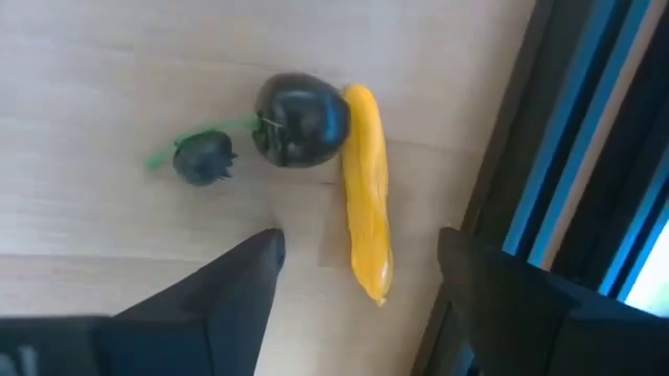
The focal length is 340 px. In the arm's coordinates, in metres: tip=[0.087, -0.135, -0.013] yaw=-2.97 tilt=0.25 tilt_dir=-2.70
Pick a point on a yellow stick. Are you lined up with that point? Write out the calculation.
Yellow stick: at (368, 188)
Where the gripper would land: (364, 243)
Error right in the image ≈ 0.000 m
Error up in the image ≈ 0.019 m
Image right, in the arm's axes = (cos(yaw), sin(yaw)) = (cos(-2.97), sin(-2.97)) = (-0.985, -0.171)
Image up, in the arm's axes = (-sin(yaw), cos(yaw)) = (0.171, -0.985)
Move = error right * image right + error up * image up = 0.000 * (-0.985, -0.171) + 0.019 * (0.171, -0.985) = (0.003, -0.019) m
New position = tip + move = (0.087, -0.135) + (0.003, -0.019) = (0.090, -0.154) m
Distance to move = sqrt(0.003^2 + (-0.019)^2) = 0.019 m
Lined up (within 0.02 m)? 0.019 < 0.02, so yes
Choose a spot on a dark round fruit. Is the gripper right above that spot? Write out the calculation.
Dark round fruit: at (301, 119)
Where the gripper would land: (364, 243)
Error right in the image ≈ -0.021 m
Error up in the image ≈ 0.041 m
Image right, in the arm's axes = (cos(yaw), sin(yaw)) = (cos(-2.97), sin(-2.97)) = (-0.985, -0.171)
Image up, in the arm's axes = (-sin(yaw), cos(yaw)) = (0.171, -0.985)
Move = error right * image right + error up * image up = -0.021 * (-0.985, -0.171) + 0.041 * (0.171, -0.985) = (0.028, -0.037) m
New position = tip + move = (0.087, -0.135) + (0.028, -0.037) = (0.115, -0.172) m
Distance to move = sqrt(0.028^2 + (-0.037)^2) = 0.046 m
Lined up (within 0.02 m)? 0.046 >= 0.02, so no
